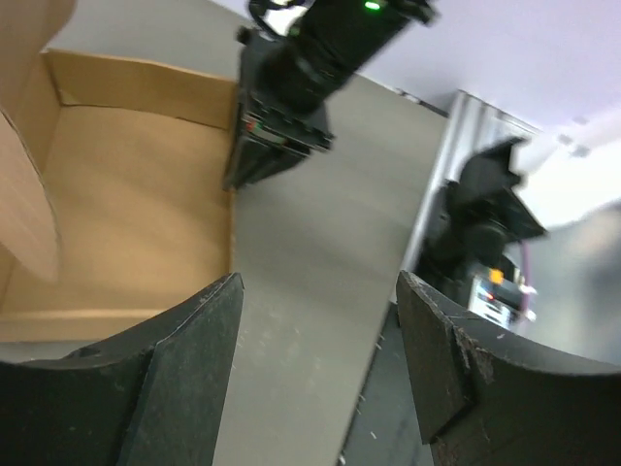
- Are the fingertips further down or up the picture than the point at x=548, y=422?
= up
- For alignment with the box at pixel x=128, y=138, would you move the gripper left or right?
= left
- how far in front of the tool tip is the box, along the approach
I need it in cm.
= 25.8
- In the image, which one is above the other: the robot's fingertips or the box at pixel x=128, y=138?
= the box at pixel x=128, y=138
